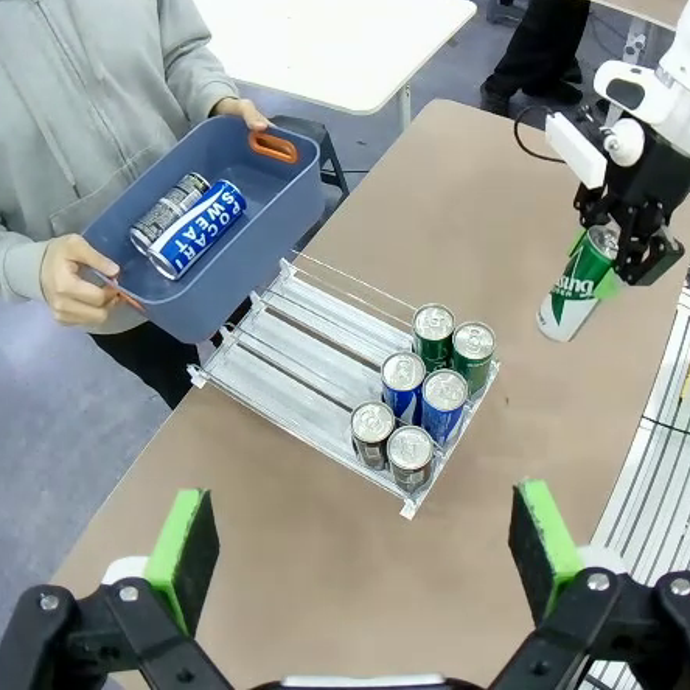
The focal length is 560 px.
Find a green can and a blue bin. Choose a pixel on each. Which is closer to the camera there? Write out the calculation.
Green can: at (474, 344), depth ≈ 65.1 cm
Blue bin: at (274, 165), depth ≈ 74.0 cm
Compare the depths: 65.1 < 74.0
Closer to the camera: green can
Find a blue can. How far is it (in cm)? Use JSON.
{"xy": [173, 254], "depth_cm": 64.0}
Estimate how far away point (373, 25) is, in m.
1.321
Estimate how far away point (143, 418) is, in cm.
176.7
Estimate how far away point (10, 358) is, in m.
1.927
